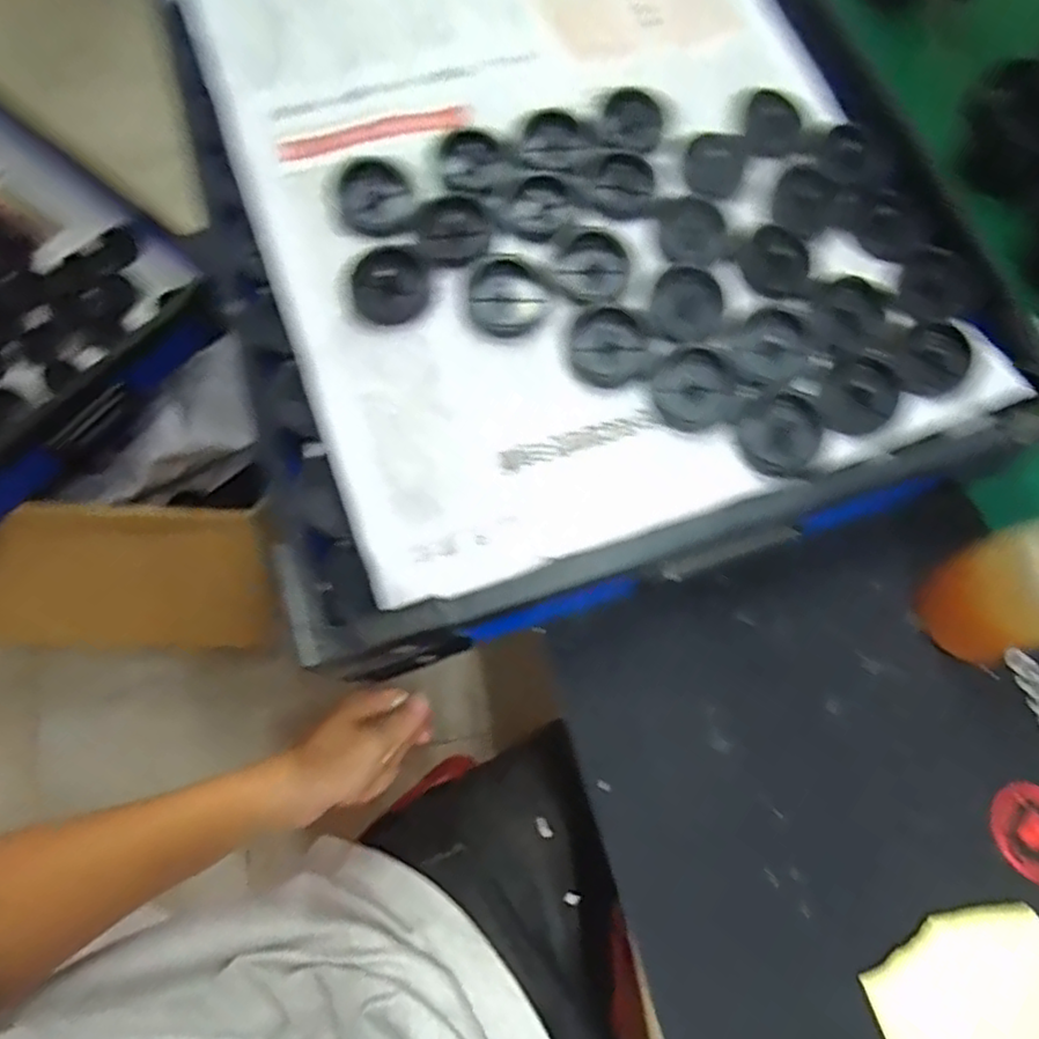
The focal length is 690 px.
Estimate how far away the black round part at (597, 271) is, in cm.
42.0
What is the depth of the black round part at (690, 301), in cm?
41.5
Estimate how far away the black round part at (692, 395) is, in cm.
39.5
